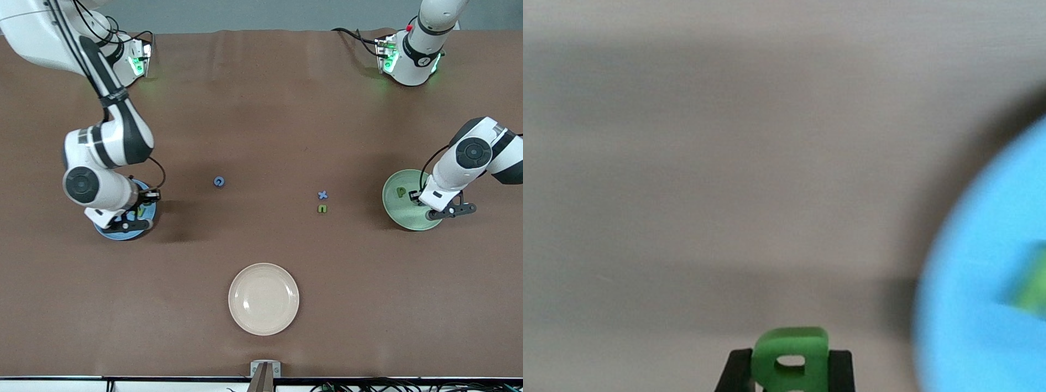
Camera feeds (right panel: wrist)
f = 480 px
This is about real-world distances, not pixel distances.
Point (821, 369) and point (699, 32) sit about 123 mm from each other.
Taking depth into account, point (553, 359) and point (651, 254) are 74 mm apart.
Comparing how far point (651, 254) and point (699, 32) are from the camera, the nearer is point (699, 32).
